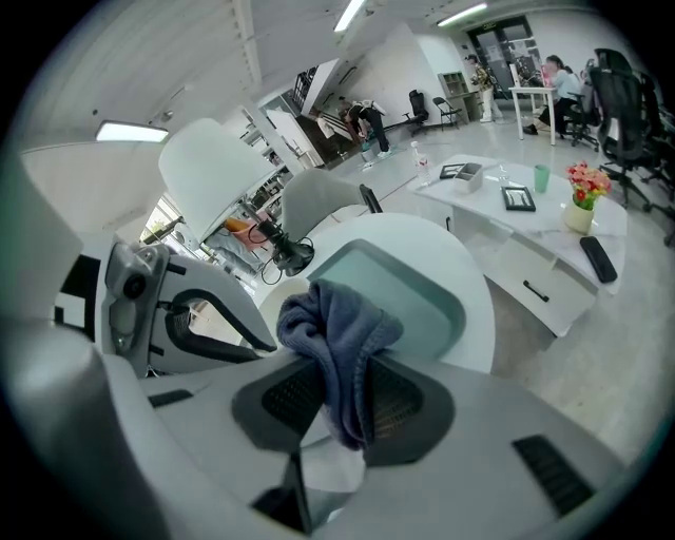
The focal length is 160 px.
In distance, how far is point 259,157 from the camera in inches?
8.91

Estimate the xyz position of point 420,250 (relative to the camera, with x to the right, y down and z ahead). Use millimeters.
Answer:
(111, -25, 213)

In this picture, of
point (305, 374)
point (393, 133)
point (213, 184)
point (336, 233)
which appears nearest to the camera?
point (305, 374)

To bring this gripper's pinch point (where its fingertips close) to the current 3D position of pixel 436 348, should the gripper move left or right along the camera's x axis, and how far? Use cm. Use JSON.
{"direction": "right", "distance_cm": 9.6}

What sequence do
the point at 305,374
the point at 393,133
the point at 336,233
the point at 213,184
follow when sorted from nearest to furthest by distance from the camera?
the point at 305,374 < the point at 213,184 < the point at 336,233 < the point at 393,133

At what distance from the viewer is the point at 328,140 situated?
3654mm

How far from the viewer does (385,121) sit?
10.229ft

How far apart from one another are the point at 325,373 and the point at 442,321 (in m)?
0.125

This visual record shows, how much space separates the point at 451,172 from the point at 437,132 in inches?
133.56

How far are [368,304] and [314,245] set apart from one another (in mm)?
314

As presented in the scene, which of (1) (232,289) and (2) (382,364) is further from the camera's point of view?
(1) (232,289)

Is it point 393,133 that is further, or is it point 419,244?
point 393,133

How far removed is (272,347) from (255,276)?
258.0 cm

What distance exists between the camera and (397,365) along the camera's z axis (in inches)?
2.84

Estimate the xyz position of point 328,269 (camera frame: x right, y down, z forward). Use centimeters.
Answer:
(-2.7, 0.2, 30.5)

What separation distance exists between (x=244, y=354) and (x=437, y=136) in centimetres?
402.7

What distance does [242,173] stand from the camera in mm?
203

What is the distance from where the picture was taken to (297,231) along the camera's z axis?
804 mm

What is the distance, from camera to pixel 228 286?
10.9 centimetres

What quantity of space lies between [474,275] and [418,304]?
0.073 meters

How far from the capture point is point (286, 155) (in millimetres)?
2507

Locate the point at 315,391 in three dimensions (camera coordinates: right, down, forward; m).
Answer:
(-0.017, 0.079, 0.086)

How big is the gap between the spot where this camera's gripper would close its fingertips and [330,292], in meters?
0.037

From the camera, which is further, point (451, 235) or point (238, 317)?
point (451, 235)

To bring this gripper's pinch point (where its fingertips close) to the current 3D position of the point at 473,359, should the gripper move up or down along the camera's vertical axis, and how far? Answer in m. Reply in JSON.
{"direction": "down", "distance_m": 0.026}

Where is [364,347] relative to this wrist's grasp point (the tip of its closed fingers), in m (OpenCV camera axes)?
(0.020, -0.004, -0.015)

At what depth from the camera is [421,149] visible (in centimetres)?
231.7
